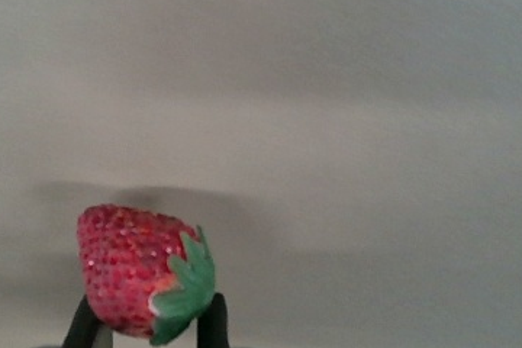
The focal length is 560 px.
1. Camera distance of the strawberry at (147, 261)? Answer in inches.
5.5
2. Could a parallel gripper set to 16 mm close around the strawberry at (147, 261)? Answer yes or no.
no
